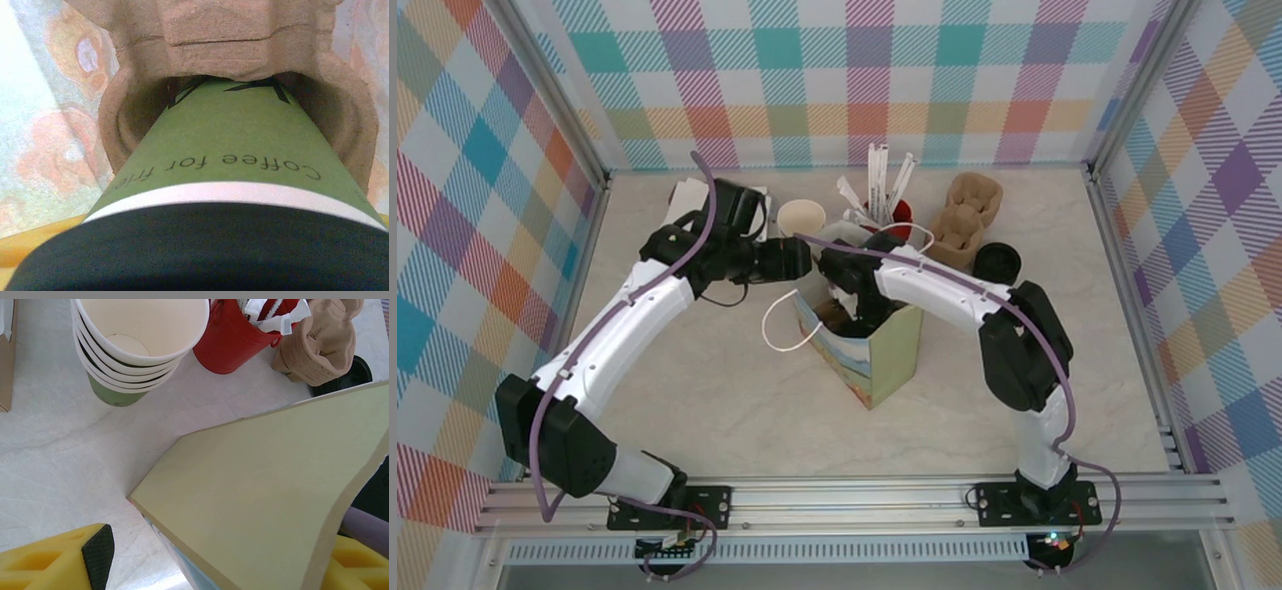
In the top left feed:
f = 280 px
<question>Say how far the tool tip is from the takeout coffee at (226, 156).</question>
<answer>About 3.8 cm.</answer>
